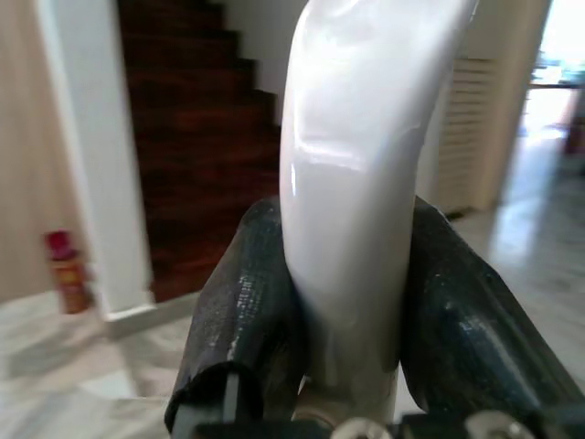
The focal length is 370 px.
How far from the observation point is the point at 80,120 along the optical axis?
98.3cm

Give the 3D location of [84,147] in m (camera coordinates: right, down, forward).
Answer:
(-0.562, -0.190, 1.003)

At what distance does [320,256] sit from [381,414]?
34 millimetres

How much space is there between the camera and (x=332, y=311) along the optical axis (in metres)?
0.060

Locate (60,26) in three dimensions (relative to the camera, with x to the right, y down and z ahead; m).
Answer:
(-0.572, -0.474, 0.915)

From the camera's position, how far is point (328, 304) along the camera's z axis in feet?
0.196

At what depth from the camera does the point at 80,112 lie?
3.210ft

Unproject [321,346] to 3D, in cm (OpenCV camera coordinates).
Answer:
(0.5, 2.2, 6.3)

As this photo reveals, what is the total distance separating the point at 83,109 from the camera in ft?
3.210

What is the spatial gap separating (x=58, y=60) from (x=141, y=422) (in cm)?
94.9

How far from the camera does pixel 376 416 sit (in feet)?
0.221

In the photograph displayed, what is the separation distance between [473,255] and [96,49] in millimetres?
1129

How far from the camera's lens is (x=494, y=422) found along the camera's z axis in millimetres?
68

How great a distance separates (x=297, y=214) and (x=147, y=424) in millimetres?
1109

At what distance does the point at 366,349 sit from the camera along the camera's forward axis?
0.210 feet

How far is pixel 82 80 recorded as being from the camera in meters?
0.960
